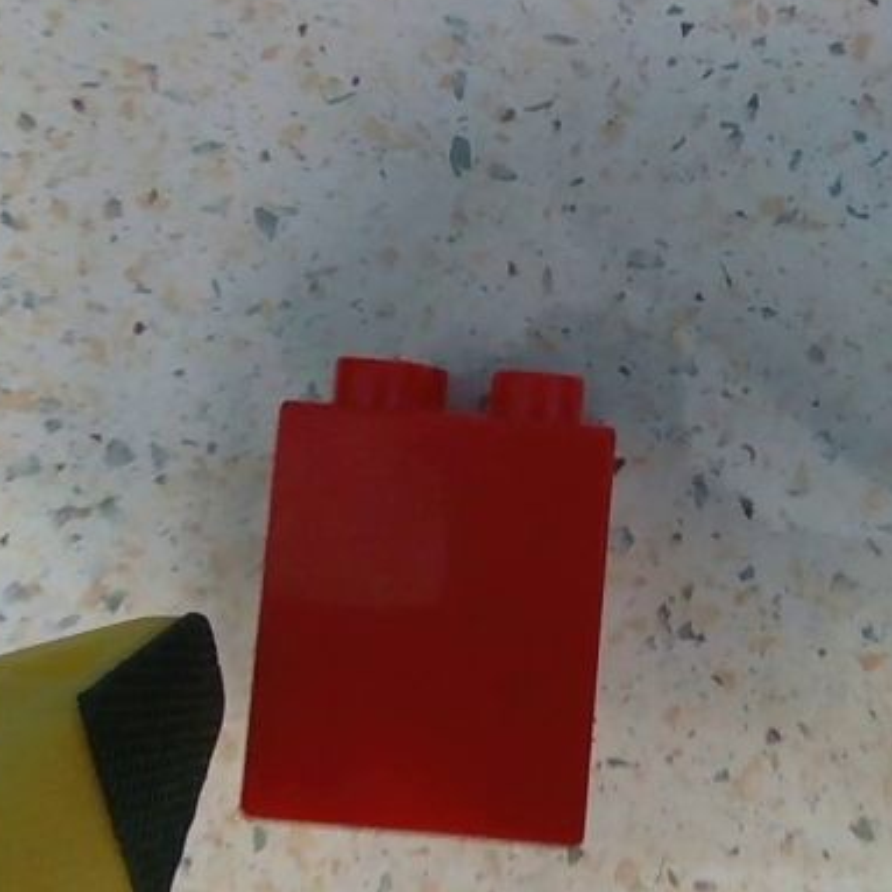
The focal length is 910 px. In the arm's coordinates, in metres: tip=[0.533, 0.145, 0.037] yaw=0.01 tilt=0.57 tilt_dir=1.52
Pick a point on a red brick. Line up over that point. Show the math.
Red brick: pixel (434, 602)
Where the gripper would land: (573, 667)
Error right in the image ≈ -0.014 m
Error up in the image ≈ 0.007 m
Image right, in the arm's axes = (cos(yaw), sin(yaw)) = (cos(0.01), sin(0.01)) = (1.000, 0.010)
Image up, in the arm's axes = (-sin(yaw), cos(yaw)) = (-0.010, 1.000)
Move = error right × image right + error up × image up = -0.014 × (1.000, 0.010) + 0.007 × (-0.010, 1.000) = (-0.014, 0.007) m
Target = tip + move = (0.533, 0.145) + (-0.014, 0.007) = (0.519, 0.152) m
Length of the move = √((-0.014)² + 0.007²) = 0.016 m
Lined up before moving (within 0.02 m)? 0.016 < 0.02, so yes
